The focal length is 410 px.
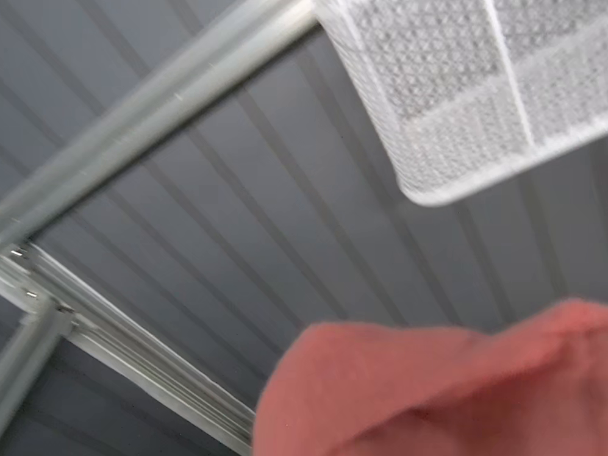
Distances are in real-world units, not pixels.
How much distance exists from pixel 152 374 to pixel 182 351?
47mm

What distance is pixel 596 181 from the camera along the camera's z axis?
1.162 ft

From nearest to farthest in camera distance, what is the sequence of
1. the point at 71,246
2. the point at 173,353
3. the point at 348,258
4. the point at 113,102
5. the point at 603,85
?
the point at 603,85 → the point at 113,102 → the point at 348,258 → the point at 71,246 → the point at 173,353

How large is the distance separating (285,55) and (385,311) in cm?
28.3

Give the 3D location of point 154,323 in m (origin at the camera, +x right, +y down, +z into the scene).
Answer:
(-0.193, 0.118, 0.529)

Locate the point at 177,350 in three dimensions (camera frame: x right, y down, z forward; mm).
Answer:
(-175, 162, 561)

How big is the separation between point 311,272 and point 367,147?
15.0 cm

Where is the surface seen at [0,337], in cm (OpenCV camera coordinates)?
(-32.2, 11.1, 43.7)

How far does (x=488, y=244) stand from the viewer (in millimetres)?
404

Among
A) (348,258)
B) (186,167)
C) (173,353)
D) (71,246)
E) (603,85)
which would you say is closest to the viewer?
(603,85)

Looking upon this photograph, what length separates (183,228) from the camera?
43.1 cm

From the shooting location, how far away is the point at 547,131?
0.204 meters

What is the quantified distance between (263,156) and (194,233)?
0.386ft

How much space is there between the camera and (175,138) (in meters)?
0.371

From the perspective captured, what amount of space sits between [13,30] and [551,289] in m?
0.532

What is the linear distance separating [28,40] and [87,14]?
0.056 meters

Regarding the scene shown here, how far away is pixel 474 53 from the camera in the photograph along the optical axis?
220mm

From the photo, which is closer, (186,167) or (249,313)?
(186,167)

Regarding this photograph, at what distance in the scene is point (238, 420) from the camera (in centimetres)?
63.0

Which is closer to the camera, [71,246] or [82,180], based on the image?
[82,180]

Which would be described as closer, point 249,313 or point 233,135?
point 233,135

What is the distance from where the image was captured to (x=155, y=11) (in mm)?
312

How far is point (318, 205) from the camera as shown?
39.7 centimetres
